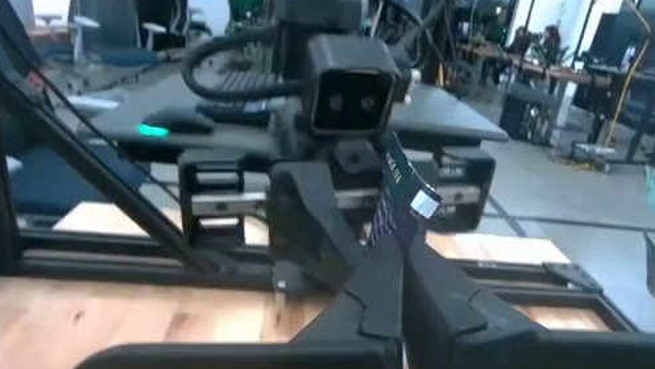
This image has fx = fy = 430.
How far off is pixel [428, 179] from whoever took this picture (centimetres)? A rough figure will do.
Approx. 24 centimetres

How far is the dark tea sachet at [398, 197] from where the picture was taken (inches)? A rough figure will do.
Approx. 4 inches

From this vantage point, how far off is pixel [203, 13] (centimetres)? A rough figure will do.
Approx. 472 centimetres

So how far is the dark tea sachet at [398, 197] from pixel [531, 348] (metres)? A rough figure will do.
Approx. 0.07 metres

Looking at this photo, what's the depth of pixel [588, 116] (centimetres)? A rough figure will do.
Approx. 440 centimetres

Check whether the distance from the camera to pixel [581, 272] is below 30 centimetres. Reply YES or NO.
NO

